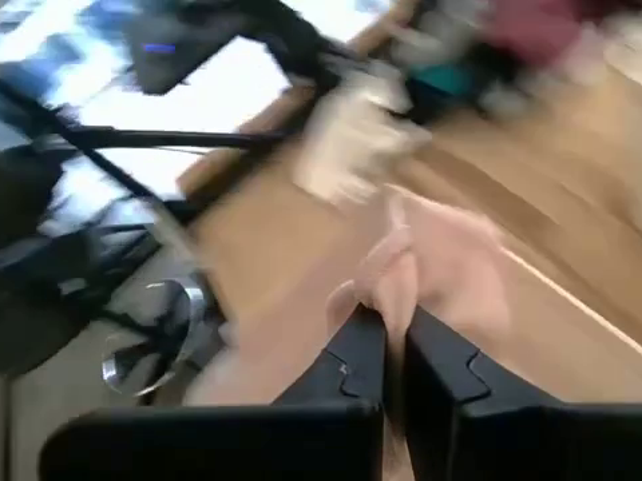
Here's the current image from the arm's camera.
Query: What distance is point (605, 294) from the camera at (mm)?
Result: It's 421 millimeters away.
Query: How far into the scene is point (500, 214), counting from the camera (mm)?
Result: Point (500, 214) sits about 525 millimeters away.
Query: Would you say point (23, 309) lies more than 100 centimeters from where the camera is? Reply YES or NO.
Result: NO
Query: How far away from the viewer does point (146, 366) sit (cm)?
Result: 178.2 centimeters, roughly.
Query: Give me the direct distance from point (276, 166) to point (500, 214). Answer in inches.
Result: Best guess: 16.3 inches.
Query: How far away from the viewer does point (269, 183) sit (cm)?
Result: Close to 77.4 centimeters.
